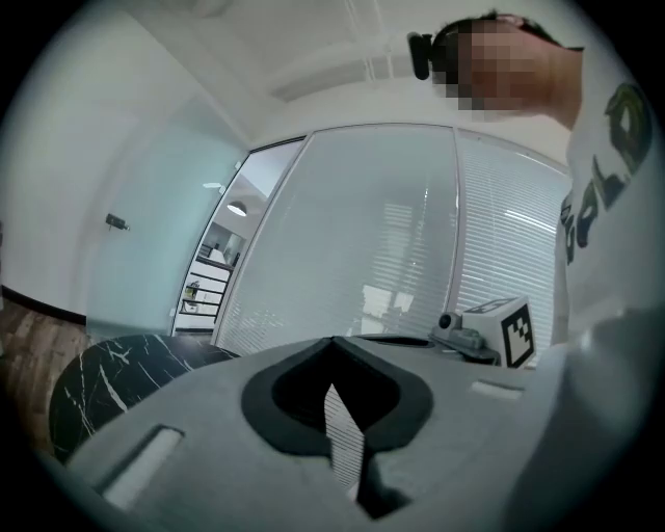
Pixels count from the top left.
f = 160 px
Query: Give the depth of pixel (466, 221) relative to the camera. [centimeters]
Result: Roughly 55.9 centimeters from the viewpoint.
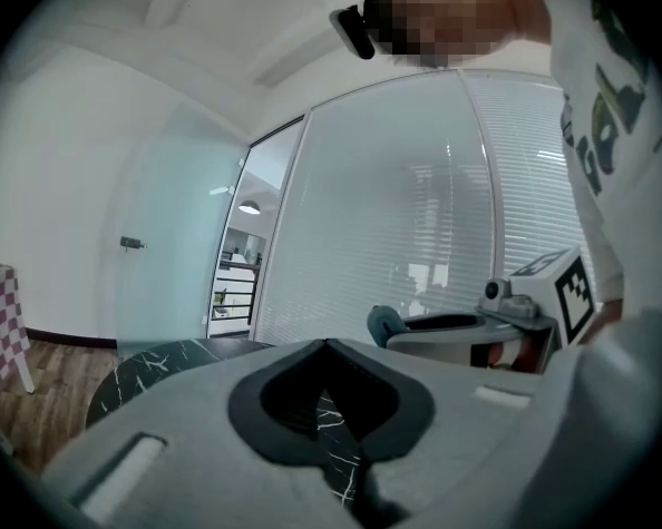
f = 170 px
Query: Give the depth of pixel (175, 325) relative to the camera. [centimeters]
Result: Roughly 124.1 centimeters from the viewpoint.
